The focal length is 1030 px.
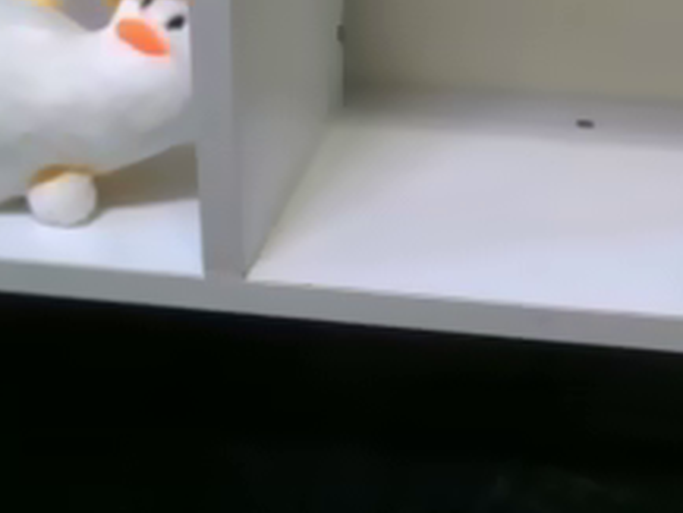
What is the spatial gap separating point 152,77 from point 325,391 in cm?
15.0

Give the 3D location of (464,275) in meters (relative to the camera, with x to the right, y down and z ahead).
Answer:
(0.039, 0.006, 0.325)

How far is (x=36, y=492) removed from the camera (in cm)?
37.0

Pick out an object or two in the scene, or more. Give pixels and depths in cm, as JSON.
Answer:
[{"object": "white plush duck", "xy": [14, 89], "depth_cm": 33.6}]

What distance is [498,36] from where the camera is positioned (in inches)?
18.85

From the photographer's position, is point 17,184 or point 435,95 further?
point 435,95

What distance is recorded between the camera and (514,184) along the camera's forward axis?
1.285ft

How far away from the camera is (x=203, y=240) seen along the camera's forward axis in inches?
12.71

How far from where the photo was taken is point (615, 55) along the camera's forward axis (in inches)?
18.66

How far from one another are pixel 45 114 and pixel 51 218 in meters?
0.037

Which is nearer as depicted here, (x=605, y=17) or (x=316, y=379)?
(x=316, y=379)

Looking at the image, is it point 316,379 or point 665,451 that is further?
point 316,379

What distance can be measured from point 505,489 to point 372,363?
0.306 feet

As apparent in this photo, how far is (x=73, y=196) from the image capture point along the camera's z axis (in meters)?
0.355

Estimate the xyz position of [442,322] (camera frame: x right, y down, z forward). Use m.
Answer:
(0.031, 0.020, 0.315)

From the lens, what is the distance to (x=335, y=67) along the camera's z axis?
452 mm

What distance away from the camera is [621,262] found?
1.091ft

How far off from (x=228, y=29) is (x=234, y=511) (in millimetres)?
167
